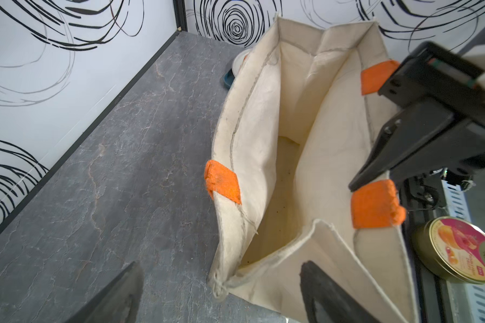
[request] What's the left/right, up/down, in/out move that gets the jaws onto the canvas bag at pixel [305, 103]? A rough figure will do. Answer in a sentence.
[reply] You'd move 141 mm right, 35 mm up and 260 mm forward.
